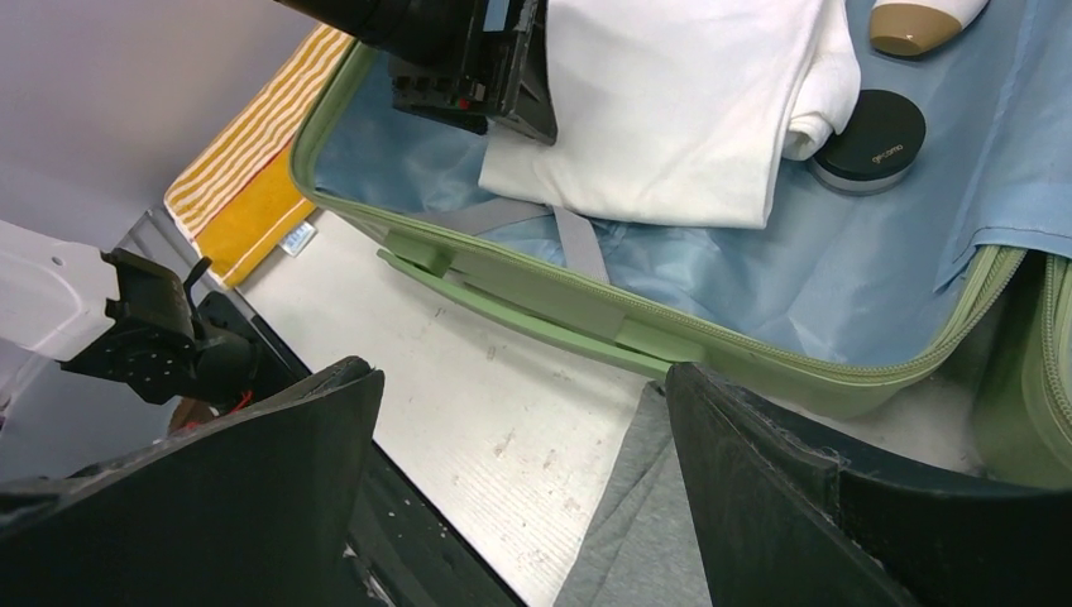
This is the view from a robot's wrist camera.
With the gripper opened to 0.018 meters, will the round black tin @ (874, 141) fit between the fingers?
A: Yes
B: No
B: No

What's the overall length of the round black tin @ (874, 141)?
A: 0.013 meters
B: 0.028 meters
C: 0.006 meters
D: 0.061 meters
D: 0.061 meters

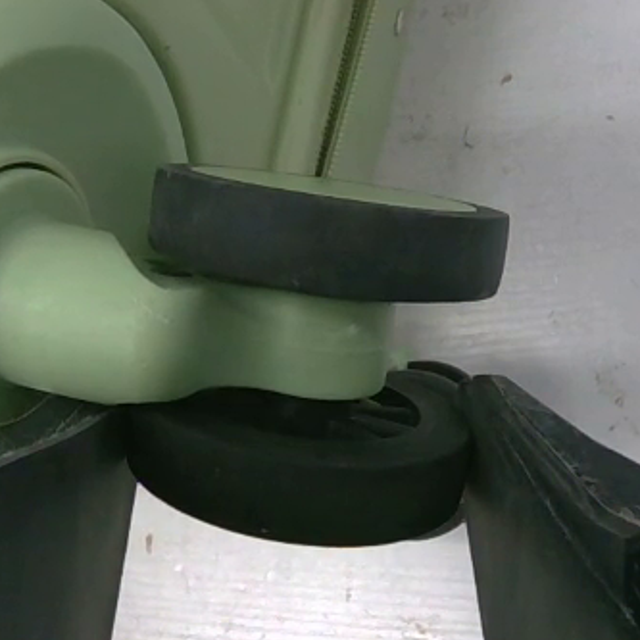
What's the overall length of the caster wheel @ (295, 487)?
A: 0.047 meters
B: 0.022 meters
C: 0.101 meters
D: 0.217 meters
A: 0.047 meters

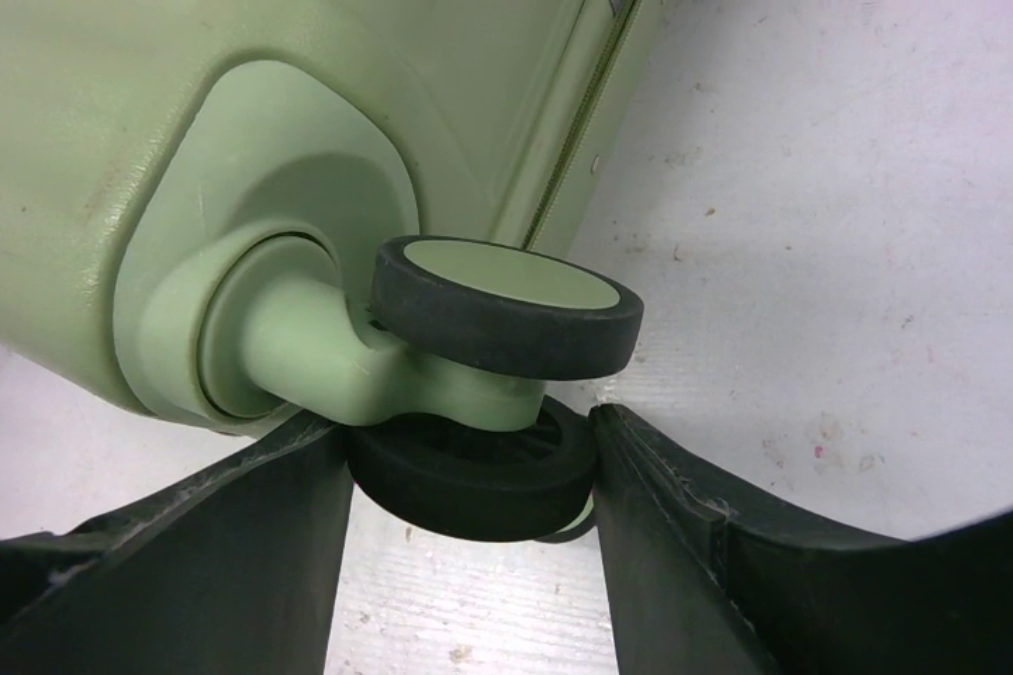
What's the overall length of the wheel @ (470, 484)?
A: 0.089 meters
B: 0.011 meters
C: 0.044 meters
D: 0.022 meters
C: 0.044 meters

